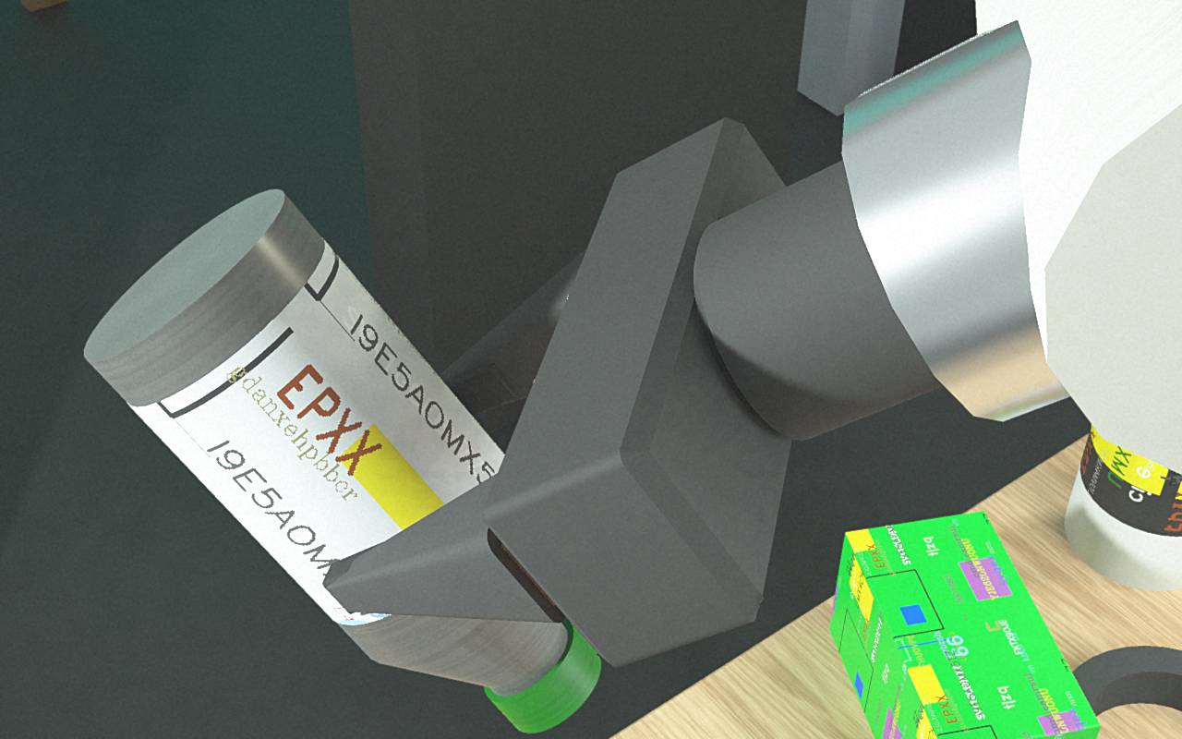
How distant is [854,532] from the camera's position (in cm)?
76.5

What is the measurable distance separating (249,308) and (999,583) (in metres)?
0.465

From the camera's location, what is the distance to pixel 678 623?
0.334m

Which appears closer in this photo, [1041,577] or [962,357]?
[962,357]

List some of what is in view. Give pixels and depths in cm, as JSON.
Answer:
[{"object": "bottle", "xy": [322, 435], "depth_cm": 38.5}]

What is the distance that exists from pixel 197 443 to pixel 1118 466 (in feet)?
1.769

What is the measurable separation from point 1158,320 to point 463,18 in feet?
5.168

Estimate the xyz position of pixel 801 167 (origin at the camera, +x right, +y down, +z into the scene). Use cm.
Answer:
(34.2, -32.9, 270.5)

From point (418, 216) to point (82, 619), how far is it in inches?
24.67

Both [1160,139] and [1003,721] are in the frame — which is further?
[1003,721]

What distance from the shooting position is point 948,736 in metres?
0.681

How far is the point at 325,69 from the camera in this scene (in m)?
2.909

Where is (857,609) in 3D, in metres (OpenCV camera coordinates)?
(0.122, 0.110, 0.764)

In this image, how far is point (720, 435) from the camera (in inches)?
13.40

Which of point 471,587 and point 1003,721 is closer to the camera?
point 471,587

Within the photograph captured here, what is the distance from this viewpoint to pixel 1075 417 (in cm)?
227.0

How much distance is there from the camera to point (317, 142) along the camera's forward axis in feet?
8.988

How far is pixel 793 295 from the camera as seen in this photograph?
1.107ft
